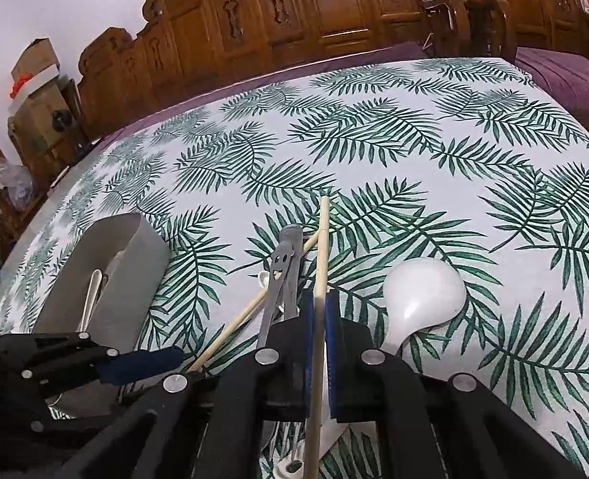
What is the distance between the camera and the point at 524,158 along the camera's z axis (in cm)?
22.2

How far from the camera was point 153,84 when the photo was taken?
4.291 ft

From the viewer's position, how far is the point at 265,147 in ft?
1.263

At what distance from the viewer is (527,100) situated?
0.946 ft

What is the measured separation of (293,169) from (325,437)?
26.6 cm

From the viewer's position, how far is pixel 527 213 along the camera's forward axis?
7.25 inches

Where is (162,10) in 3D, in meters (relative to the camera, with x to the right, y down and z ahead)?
(-0.710, -1.140, 1.040)

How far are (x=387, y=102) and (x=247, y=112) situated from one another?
0.869 ft

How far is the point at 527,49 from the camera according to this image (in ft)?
2.184

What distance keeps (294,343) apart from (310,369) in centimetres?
1.2

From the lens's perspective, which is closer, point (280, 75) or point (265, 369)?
point (265, 369)

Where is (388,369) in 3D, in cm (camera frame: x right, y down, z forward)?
(2.5, 3.6, 7.3)

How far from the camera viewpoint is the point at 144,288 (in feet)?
0.811

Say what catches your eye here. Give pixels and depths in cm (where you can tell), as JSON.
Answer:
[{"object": "desk", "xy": [535, 239], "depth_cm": 16.8}, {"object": "large white spoon", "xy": [421, 297], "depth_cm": 15.8}, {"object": "pale chopstick", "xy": [321, 287]}]

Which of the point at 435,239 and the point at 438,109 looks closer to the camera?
the point at 435,239

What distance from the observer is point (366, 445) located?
0.129 metres

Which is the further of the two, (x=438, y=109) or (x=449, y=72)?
(x=449, y=72)

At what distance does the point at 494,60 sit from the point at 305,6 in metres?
0.874
